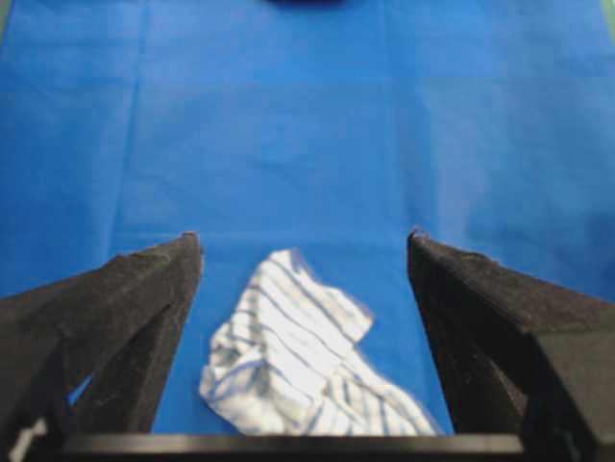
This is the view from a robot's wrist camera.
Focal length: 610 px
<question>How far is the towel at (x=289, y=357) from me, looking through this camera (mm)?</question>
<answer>Estimated at 498 mm.</answer>
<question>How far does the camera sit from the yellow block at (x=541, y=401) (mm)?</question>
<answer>I can't answer that: there isn't a yellow block in the photo.</answer>
